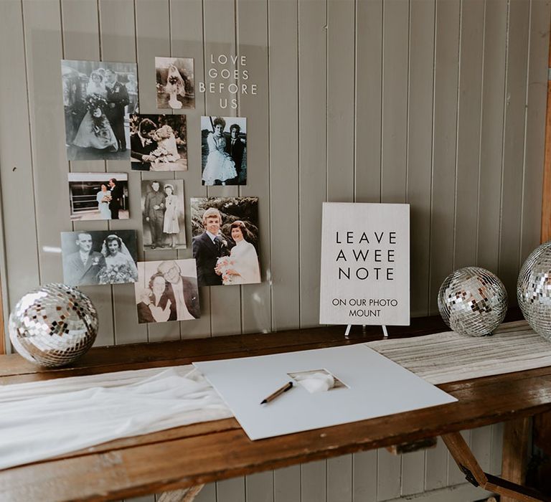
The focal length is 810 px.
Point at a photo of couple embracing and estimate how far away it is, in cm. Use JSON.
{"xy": [226, 240], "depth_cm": 202.7}
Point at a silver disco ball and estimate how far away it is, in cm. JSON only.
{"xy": [53, 325], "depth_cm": 170.8}
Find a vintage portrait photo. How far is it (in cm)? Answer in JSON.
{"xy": [98, 108], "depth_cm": 189.6}
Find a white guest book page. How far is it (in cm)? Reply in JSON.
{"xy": [316, 408], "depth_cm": 159.9}
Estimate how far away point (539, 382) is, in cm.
174.6
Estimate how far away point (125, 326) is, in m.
1.97
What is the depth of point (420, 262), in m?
2.23
